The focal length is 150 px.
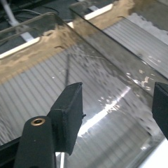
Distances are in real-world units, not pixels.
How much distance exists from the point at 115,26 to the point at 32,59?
7.95 inches

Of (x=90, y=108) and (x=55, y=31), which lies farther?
(x=55, y=31)

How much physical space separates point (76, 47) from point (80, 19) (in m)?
0.050

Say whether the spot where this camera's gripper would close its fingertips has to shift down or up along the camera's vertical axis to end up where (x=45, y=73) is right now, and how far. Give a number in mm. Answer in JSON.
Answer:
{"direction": "up", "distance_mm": 27}

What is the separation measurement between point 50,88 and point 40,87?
17mm

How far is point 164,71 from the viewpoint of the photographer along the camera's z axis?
276 mm

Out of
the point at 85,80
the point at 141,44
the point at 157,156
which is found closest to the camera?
the point at 157,156

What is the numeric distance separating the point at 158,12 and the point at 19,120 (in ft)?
1.089

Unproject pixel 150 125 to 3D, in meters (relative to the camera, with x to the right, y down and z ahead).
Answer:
(0.100, 0.061, 0.216)

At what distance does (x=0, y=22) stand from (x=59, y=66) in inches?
59.21

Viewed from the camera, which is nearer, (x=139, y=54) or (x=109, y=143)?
(x=109, y=143)

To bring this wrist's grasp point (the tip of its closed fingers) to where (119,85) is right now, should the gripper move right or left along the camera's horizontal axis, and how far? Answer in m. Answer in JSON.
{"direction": "right", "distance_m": 0.026}

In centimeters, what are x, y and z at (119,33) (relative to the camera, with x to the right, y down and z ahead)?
(8.2, -11.6, 34.5)

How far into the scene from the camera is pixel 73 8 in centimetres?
28.3

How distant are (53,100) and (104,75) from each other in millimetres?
94

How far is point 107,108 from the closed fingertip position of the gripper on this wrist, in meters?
0.136

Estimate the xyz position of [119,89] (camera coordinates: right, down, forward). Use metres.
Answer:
(0.053, 0.008, 0.222)

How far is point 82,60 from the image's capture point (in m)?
0.276

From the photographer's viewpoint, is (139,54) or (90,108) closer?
(90,108)

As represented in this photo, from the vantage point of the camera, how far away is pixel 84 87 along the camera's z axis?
0.268 metres

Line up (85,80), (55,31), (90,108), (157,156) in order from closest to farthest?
(157,156), (90,108), (85,80), (55,31)

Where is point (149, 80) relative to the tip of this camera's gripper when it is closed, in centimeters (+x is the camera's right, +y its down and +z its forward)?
(6.7, -1.3, 9.3)

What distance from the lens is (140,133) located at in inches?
8.54

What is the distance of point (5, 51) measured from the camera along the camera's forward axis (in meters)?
0.274

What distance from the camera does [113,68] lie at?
0.662 ft

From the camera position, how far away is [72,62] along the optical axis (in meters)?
0.302

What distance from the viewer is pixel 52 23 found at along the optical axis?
11.16 inches
